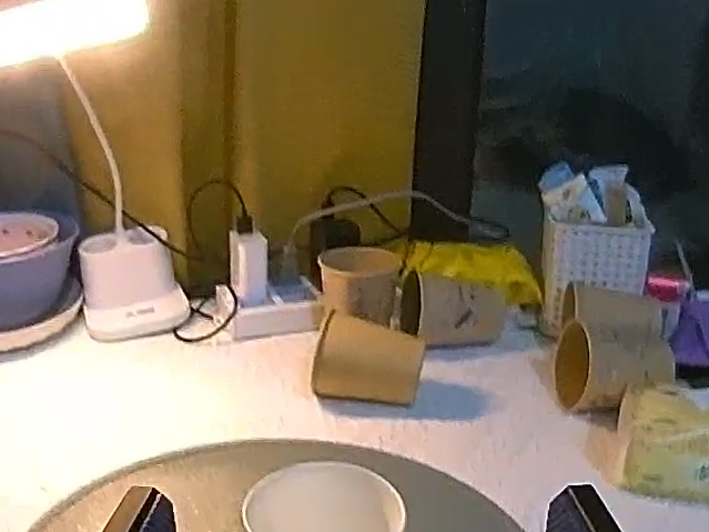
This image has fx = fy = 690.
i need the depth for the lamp Looks like 65.2 cm.
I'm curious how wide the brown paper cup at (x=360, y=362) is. Roughly 8.0 cm.
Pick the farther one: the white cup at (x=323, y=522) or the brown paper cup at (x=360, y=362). The brown paper cup is the more distant one.
